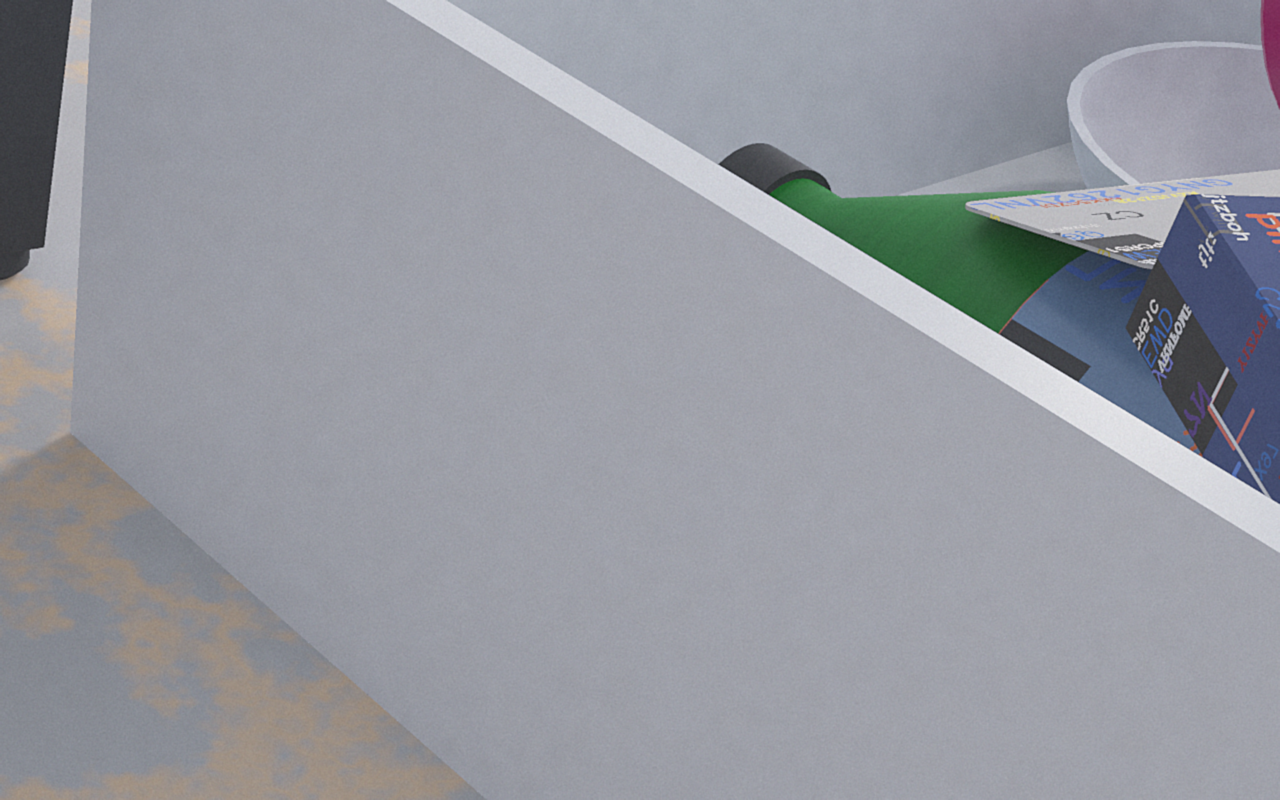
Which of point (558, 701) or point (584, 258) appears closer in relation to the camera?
point (584, 258)

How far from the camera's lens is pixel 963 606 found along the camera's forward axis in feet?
1.039

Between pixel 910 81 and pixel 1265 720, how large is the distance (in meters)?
0.330

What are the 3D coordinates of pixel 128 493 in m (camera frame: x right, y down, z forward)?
(-0.094, 0.017, 0.463)

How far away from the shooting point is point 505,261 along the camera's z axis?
14.43 inches

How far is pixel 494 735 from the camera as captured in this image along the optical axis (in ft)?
1.311

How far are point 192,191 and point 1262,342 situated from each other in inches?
7.02

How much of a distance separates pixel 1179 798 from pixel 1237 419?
84 millimetres

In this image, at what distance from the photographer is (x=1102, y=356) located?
43.0 centimetres

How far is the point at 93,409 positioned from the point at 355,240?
0.098m

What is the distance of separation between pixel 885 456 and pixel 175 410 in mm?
170

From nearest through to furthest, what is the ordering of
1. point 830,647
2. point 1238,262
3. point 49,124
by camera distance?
point 830,647
point 1238,262
point 49,124

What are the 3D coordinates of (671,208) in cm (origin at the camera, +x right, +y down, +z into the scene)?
(0.4, -2.6, 33.7)

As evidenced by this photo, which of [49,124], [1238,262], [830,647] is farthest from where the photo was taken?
[49,124]

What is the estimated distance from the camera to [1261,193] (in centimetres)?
46.6

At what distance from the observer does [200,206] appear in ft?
1.387

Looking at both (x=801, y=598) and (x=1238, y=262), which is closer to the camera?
(x=801, y=598)

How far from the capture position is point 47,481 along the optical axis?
46.2 centimetres

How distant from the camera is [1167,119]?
631 mm

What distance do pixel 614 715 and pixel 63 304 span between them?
193mm

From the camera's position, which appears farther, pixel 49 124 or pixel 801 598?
pixel 49 124

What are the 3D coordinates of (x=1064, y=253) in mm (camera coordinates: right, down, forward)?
(75, -26, 447)

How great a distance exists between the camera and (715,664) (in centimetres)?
35.5
